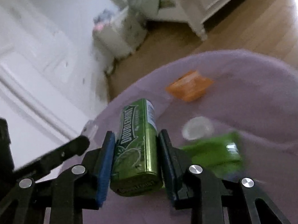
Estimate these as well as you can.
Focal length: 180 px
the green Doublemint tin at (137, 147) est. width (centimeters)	2.8
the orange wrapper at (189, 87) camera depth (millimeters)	289
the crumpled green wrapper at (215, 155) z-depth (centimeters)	18.3
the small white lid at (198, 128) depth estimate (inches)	9.3
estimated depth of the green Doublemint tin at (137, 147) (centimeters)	10.8
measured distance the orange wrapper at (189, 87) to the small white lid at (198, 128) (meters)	0.081
